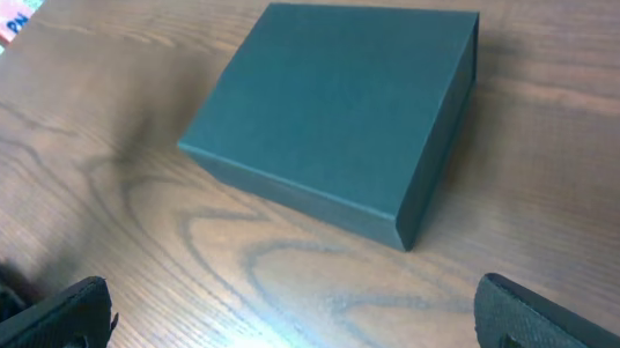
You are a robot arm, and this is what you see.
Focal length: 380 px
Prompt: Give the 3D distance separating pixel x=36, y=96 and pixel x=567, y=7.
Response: about 769 millimeters

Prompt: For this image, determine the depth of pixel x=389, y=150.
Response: about 256 millimeters

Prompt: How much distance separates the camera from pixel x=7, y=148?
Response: about 589 millimeters

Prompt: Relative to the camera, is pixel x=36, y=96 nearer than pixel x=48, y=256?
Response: nope

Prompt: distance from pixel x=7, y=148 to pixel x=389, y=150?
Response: about 649 millimeters

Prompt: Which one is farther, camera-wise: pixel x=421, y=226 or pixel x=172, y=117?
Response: pixel x=172, y=117

